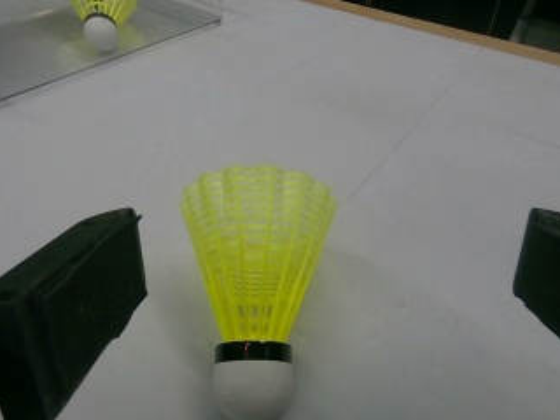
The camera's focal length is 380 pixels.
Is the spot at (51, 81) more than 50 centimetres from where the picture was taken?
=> no
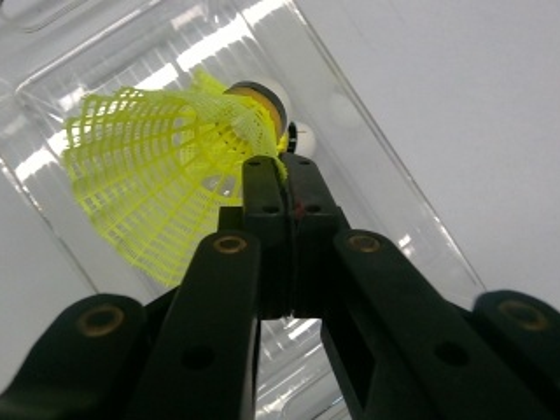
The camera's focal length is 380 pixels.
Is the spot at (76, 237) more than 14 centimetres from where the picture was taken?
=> yes
